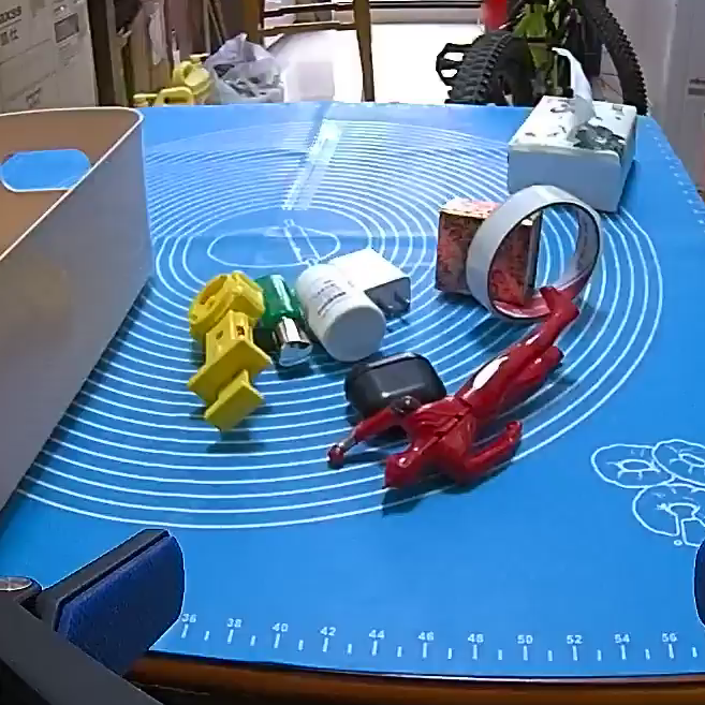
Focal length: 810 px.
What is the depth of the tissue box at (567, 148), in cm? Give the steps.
Real size ≈ 9.5 cm
Opposite edges: (513, 138), (631, 161)
Size in pixels = √((631 − 513)² + (161 − 138)²) = 120 px
Depth = focal length × real size ÷ size in pixels = 810 × 9.5 ÷ 120 = 64.1 cm
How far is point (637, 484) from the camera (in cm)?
37.9
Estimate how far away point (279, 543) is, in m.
0.344
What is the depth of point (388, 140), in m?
0.745
